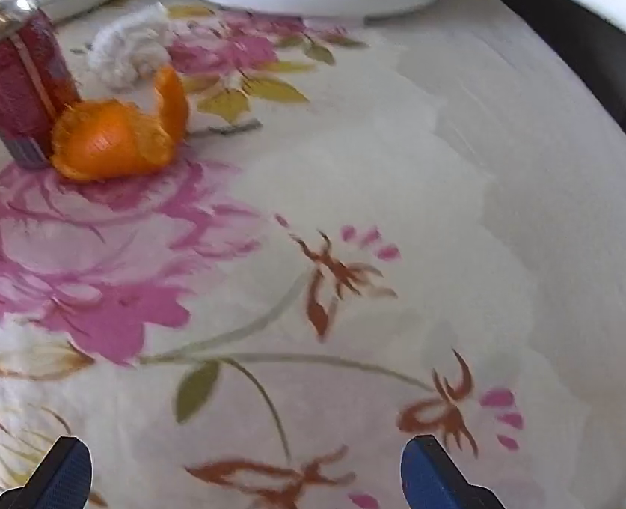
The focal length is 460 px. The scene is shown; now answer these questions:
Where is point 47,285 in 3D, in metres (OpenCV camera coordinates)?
(-0.115, 0.011, 0.178)

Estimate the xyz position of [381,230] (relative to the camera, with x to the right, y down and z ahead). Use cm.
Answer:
(3.0, -1.1, 19.8)

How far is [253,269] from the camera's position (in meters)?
0.185

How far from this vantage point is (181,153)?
22.1cm

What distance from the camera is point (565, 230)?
0.673 ft

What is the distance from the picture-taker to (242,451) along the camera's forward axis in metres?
0.145

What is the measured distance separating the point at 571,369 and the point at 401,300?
0.079 metres

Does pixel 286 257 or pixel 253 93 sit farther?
pixel 253 93

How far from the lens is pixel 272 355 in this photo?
16.5cm

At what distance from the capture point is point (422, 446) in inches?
4.03

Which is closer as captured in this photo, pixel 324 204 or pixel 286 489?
pixel 286 489

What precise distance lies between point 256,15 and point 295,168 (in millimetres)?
159

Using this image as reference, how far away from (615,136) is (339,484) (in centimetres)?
27.6

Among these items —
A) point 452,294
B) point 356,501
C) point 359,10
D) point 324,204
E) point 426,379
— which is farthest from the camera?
point 359,10

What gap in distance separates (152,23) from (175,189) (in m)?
0.118

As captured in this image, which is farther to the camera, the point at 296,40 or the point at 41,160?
the point at 296,40

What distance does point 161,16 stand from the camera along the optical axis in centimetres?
24.5

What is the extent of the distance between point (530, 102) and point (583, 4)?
0.258 feet

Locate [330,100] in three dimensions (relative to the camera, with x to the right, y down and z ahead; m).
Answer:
(0.012, -0.085, 0.247)

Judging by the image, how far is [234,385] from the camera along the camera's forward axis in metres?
0.158

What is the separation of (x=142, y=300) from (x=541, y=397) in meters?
0.164

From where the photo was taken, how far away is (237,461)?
14.3cm

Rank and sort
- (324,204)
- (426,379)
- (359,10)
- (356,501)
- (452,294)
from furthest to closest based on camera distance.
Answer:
(359,10) → (324,204) → (452,294) → (426,379) → (356,501)
